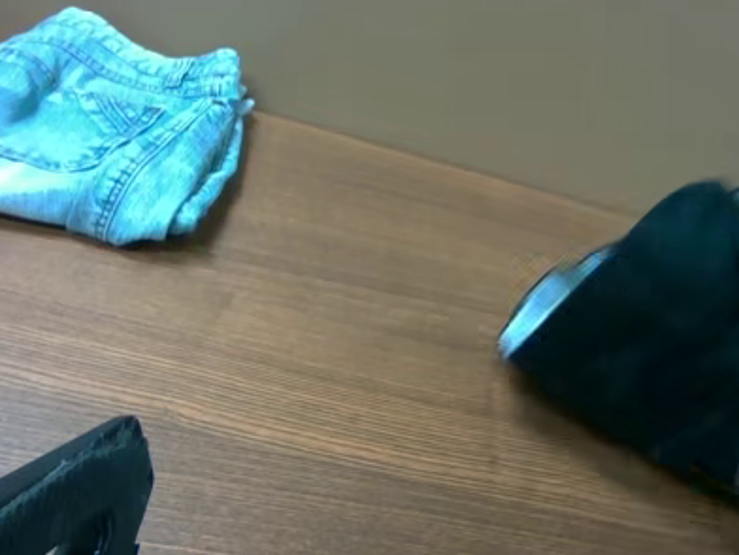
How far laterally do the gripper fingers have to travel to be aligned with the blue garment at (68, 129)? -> Roughly 264 millimetres left.
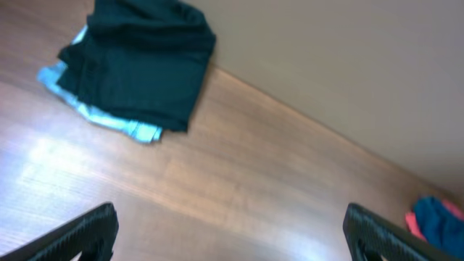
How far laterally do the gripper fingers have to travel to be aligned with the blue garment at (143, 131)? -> Roughly 181 millimetres left.
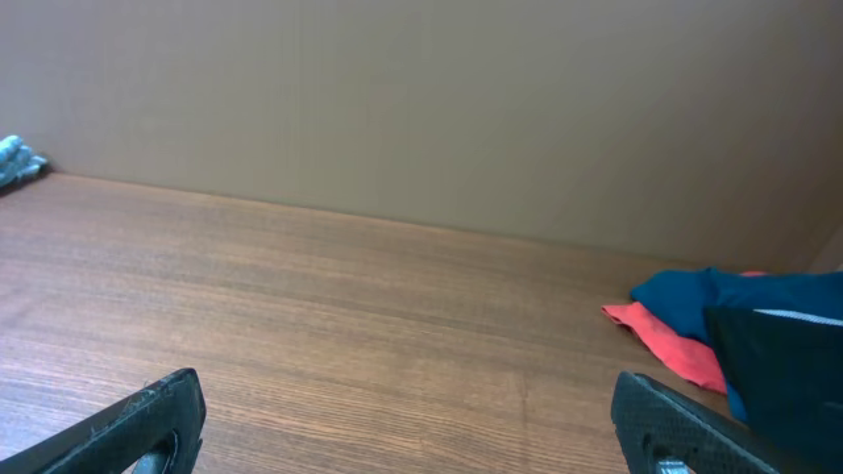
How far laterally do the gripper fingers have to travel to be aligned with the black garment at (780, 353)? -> Roughly 307 millimetres right.
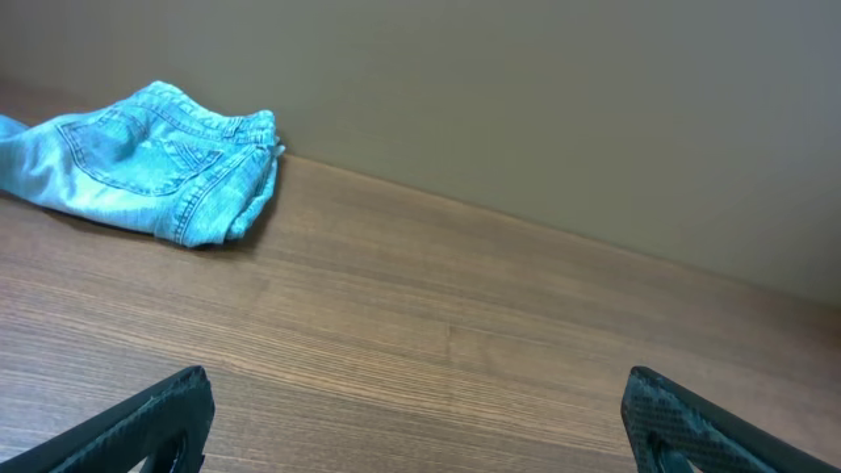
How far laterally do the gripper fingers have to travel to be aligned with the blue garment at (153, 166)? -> Roughly 267 millimetres left.
